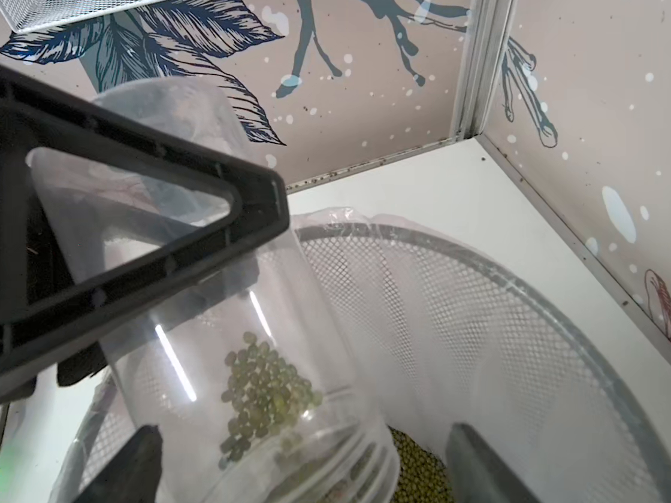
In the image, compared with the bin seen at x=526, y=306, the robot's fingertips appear lower.
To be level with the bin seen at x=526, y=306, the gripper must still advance 9.1 cm.
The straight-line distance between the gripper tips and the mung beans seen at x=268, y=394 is 1.3 cm.
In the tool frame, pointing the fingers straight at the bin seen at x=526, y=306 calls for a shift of 10.6 cm to the right and 3.4 cm down.
